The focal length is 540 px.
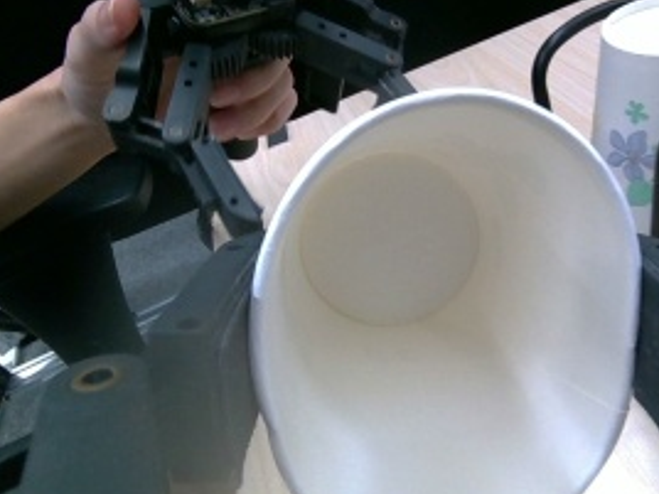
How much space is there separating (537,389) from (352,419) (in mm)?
35

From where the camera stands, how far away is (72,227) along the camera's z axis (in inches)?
16.22

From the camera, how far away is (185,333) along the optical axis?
7.1 cm

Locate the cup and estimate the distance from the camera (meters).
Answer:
(443, 308), 0.145 meters

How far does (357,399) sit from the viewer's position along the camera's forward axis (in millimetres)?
106

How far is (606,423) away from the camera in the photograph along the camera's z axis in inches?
3.28

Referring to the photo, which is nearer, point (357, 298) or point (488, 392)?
point (488, 392)

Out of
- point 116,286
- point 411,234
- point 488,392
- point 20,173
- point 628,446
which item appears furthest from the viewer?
point 116,286

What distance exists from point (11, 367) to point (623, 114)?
1718 mm

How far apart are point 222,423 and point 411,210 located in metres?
0.075

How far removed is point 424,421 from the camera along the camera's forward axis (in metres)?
0.103

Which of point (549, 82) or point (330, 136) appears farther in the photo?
point (330, 136)

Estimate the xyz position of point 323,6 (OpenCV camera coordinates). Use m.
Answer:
(-0.002, -0.109, 0.240)

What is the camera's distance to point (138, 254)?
5.864 feet

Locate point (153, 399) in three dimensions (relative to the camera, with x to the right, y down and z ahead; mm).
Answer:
(-21, 19, 70)

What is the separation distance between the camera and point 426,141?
102mm

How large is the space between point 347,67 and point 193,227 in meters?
1.610

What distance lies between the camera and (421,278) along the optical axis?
0.464 feet
